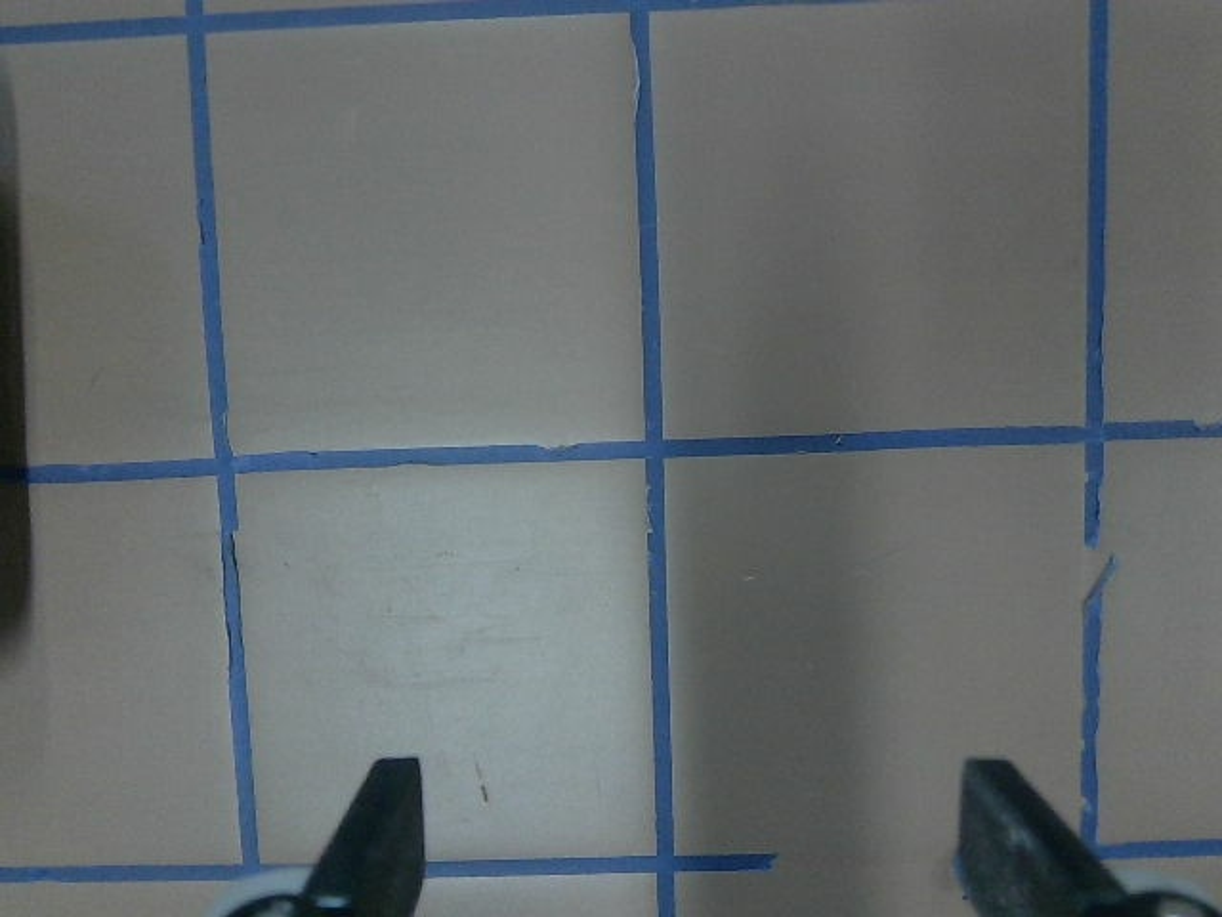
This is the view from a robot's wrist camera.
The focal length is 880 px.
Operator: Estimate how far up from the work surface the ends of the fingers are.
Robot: The fingertips are 33.2 centimetres off the work surface.
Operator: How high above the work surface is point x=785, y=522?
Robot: Point x=785, y=522 is 0.0 centimetres above the work surface.
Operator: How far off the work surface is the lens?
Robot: The camera is 48.8 centimetres above the work surface.
